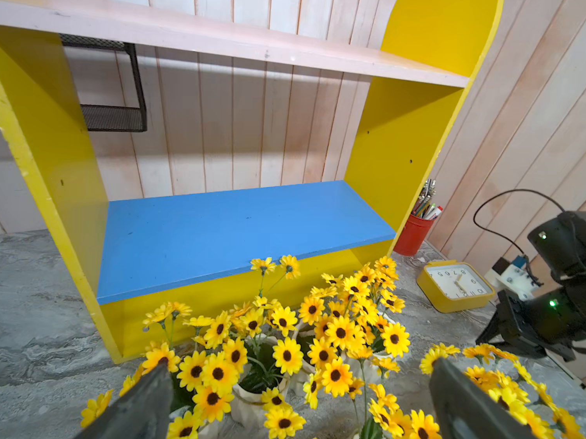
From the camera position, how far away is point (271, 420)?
9.14 inches

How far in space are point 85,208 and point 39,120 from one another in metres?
0.11

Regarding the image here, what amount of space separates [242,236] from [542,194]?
66.0cm

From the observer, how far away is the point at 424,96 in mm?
416

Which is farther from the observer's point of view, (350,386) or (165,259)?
(165,259)

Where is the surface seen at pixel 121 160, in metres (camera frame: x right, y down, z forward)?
(-0.364, -0.117, 0.572)

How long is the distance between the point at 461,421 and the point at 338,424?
1.203 feet

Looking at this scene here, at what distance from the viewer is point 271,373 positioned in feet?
1.12

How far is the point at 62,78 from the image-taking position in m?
0.31

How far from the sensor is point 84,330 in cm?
42.7

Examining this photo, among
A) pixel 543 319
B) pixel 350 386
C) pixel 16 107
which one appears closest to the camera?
pixel 16 107

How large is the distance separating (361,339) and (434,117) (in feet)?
1.08

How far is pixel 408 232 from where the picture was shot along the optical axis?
64.7cm

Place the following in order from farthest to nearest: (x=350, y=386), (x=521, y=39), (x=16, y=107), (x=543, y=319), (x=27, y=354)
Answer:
(x=521, y=39), (x=27, y=354), (x=543, y=319), (x=350, y=386), (x=16, y=107)

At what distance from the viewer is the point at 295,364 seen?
30.2 cm

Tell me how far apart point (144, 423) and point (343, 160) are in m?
0.80

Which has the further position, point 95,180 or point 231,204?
point 231,204

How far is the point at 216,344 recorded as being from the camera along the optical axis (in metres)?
0.29

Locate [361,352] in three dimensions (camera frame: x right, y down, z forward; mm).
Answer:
(89, 160, 332)

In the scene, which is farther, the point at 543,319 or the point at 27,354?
the point at 27,354

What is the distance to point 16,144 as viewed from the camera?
208 millimetres

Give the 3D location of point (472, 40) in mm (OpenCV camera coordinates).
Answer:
(241, -224, 346)

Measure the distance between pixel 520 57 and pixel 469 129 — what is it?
0.541 feet
